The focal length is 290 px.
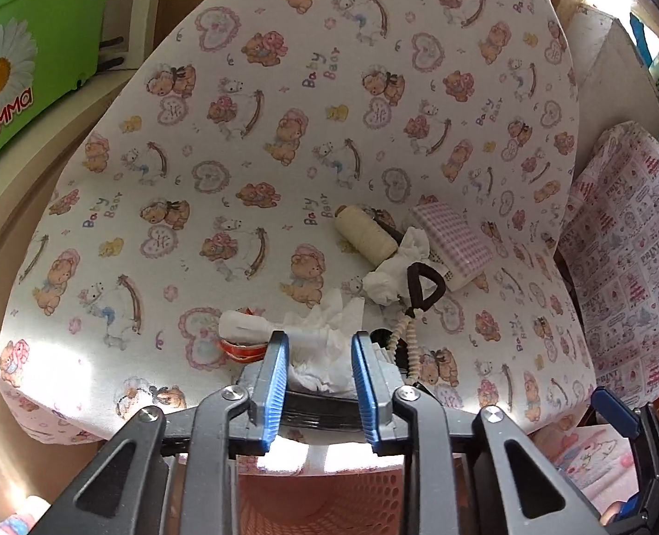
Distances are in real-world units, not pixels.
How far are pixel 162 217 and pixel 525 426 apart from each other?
0.318 meters

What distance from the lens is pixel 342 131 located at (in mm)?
220

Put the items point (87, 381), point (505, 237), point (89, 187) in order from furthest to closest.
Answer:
point (505, 237)
point (89, 187)
point (87, 381)

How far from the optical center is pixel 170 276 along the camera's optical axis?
0.149 m

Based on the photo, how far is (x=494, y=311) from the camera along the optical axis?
0.223 m

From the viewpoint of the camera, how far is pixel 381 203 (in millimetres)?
254

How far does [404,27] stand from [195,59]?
161mm

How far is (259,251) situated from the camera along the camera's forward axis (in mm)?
181

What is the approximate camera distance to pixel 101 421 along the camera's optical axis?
89 millimetres

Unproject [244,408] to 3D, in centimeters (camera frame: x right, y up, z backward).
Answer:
(-2.5, -4.2, -7.4)

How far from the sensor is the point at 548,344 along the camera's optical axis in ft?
0.737

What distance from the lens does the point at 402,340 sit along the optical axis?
0.162 metres

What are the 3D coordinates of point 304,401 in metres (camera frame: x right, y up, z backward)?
(-0.011, -0.063, -0.123)

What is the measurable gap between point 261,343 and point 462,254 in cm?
16.3

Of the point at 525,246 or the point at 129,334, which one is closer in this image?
the point at 129,334

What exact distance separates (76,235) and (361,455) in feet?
0.741

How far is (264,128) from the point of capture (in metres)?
0.207

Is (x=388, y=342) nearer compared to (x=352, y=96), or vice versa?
(x=388, y=342)

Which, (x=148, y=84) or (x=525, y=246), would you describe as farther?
(x=525, y=246)

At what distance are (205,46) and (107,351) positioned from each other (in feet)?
0.662

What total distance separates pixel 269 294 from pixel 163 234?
0.083 meters

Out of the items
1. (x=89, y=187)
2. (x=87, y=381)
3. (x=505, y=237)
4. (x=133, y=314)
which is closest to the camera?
(x=87, y=381)

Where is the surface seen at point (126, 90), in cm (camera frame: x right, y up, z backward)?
(-14.3, 12.7, -13.4)
